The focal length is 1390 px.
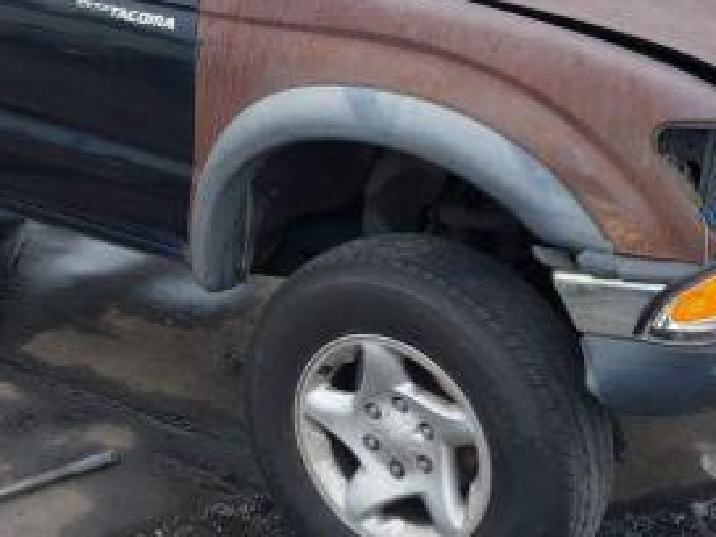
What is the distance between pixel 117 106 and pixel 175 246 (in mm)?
397

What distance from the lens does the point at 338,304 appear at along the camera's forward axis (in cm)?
311

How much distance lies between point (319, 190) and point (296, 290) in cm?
45

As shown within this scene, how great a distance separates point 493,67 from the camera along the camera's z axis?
9.50ft

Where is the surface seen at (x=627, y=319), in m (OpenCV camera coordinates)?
(0.52, 0.10, 2.79)

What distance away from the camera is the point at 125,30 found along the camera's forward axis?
347cm

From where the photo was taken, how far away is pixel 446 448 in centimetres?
309

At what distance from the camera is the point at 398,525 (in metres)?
3.23

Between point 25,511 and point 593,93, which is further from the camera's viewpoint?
point 25,511

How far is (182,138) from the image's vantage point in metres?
3.46

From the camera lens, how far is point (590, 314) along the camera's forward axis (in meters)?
2.82

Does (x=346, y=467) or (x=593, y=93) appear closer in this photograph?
(x=593, y=93)

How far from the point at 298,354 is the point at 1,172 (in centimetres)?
123

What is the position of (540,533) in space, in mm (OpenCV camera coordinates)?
(371, 539, 2961)

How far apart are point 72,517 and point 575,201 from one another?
1578 millimetres

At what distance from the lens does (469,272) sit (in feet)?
9.92

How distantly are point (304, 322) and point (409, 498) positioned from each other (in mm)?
465

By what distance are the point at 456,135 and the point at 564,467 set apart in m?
0.70

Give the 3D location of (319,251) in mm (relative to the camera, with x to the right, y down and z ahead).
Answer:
(-102, -46, 3713)

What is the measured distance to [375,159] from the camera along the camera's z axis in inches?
137

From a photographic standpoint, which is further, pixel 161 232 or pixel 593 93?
pixel 161 232
